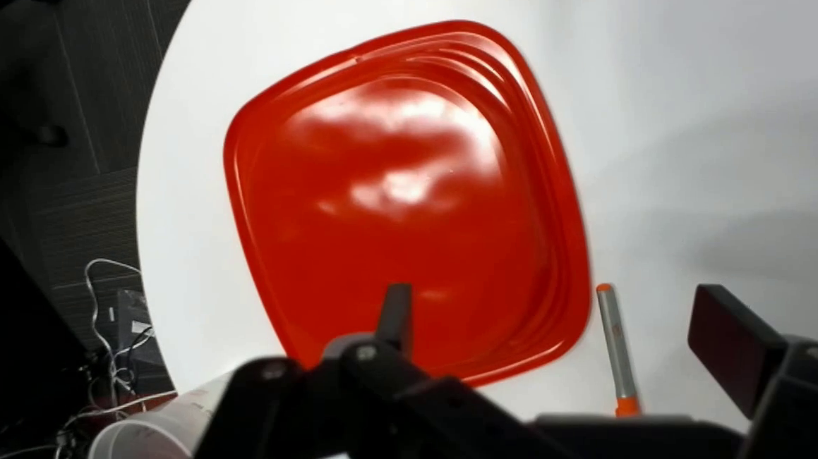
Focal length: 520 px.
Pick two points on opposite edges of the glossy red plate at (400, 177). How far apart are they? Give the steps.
Real size ≈ 24.3 cm
Edges: (248, 262), (568, 171)
Apparent size = √((568 - 248)² + (262 - 171)²) = 333 px
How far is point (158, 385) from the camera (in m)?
1.431
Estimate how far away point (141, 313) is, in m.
1.393
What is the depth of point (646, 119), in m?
0.309
